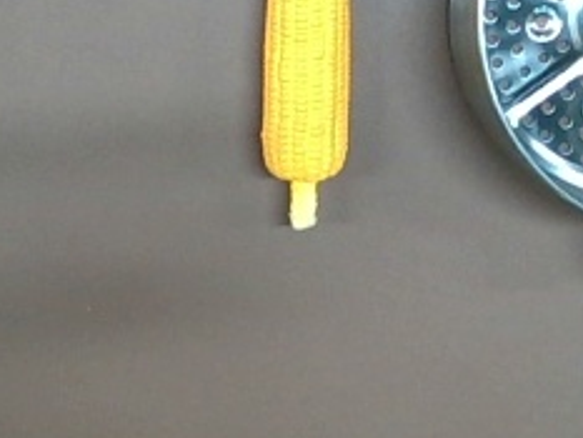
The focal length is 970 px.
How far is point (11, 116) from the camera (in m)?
0.587
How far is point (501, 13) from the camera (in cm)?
57.0
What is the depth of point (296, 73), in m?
0.537
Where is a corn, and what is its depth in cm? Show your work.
Position in the image: (304, 56)
Edges: (266, 41), (349, 43)
Size in pixels = sqrt((349 - 266)^2 + (43 - 41)^2) = 83 px
Real size: about 4.6 cm
Distance = focal length * real size / size in pixels = 970 * 4.6 / 83 = 53.8 cm
